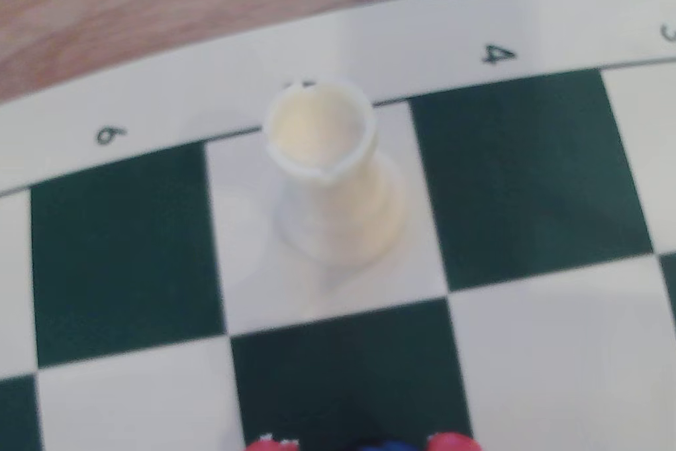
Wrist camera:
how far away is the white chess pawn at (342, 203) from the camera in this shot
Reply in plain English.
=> 11.7 cm, roughly.
